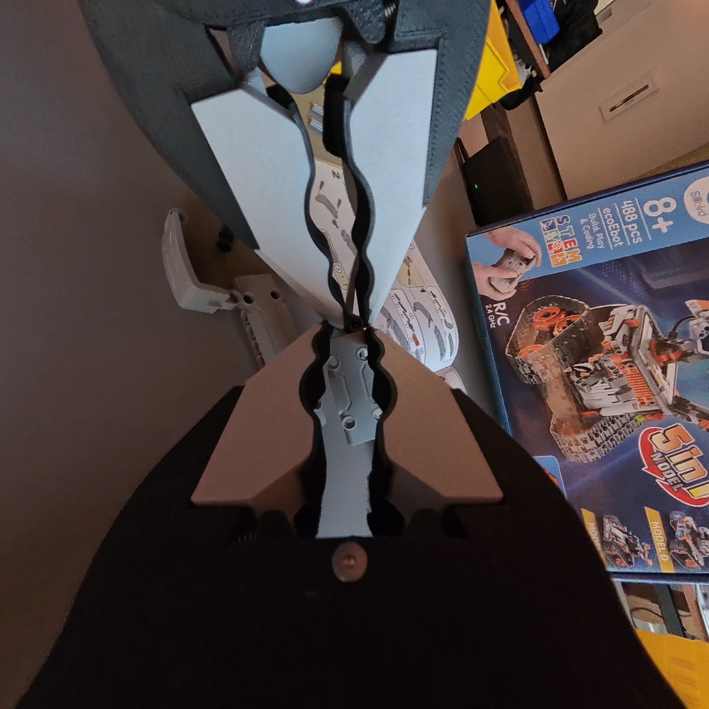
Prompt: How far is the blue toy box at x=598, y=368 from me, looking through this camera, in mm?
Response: ~254 mm.

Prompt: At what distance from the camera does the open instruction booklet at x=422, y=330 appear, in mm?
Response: ~232 mm.

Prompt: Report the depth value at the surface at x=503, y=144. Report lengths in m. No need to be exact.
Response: ~0.38 m.

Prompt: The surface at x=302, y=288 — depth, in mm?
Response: ~119 mm.

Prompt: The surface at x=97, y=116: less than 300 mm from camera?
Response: Yep.

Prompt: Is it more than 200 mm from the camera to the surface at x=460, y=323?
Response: Yep.

